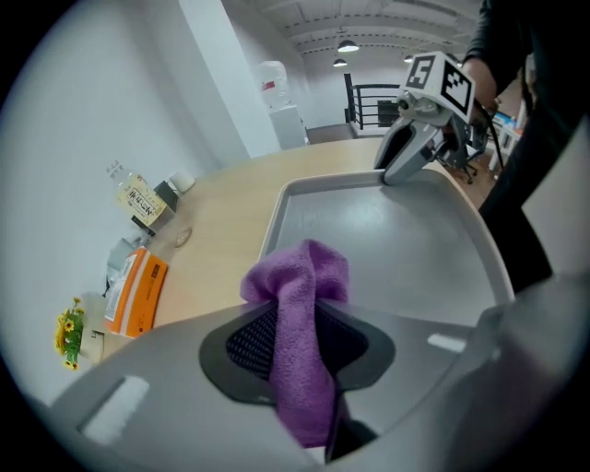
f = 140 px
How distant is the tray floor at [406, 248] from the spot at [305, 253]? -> The vector from the spot at [305, 253] to the tray floor at [406, 248] has a length of 10.8 centimeters.
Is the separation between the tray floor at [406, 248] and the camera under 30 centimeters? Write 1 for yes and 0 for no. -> 1
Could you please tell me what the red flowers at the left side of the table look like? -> The flowers at the left are actually yellow, with green leaves.
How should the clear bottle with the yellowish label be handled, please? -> Please grip it gently around the body and keep it upright so that it doesn't tip or spill.
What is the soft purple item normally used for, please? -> Wiping or drying things.
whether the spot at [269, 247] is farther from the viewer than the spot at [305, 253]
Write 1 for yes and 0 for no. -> 1
